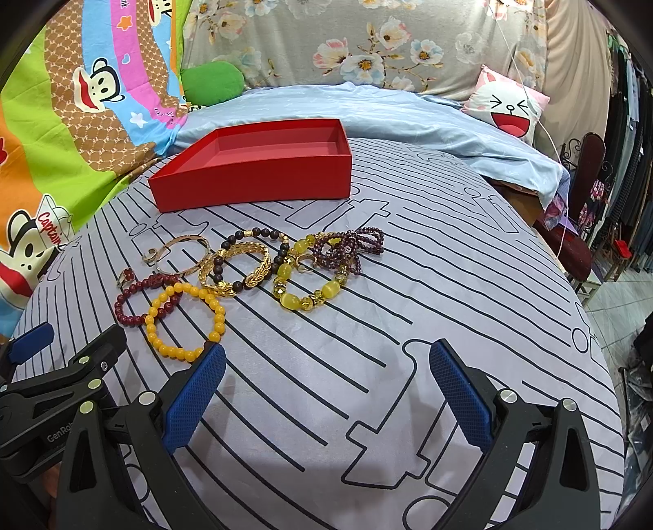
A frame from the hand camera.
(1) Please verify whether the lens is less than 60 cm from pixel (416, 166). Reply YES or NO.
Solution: YES
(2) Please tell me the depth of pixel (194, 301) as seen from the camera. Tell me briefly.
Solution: Roughly 17.1 cm from the viewpoint.
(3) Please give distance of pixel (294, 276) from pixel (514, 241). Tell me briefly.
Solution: Roughly 23.4 cm in a straight line.
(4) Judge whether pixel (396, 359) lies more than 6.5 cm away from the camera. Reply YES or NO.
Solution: YES
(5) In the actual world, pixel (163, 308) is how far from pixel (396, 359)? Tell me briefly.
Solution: ~16.7 cm
